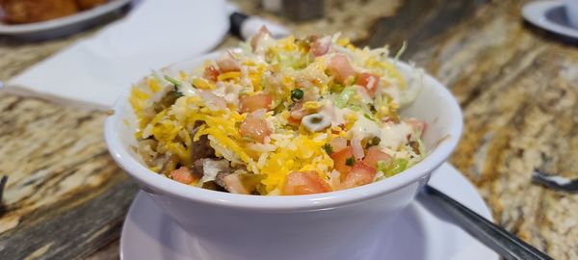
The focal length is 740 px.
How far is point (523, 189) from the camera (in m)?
0.457
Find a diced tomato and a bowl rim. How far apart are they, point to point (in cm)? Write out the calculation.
Diced tomato: at (304, 183), depth: about 32.7 cm
Bowl rim: at (283, 200), depth: about 30.9 cm
Gap across the image: about 1.1 cm
Depth gap = 32.7 - 30.9 = 1.8 cm
Straight-line distance = sqrt(gap across the image^2 + depth gap^2) = sqrt(1.1^2 + 1.8^2) = 2.1 cm
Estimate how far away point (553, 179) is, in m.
0.461
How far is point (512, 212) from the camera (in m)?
0.434
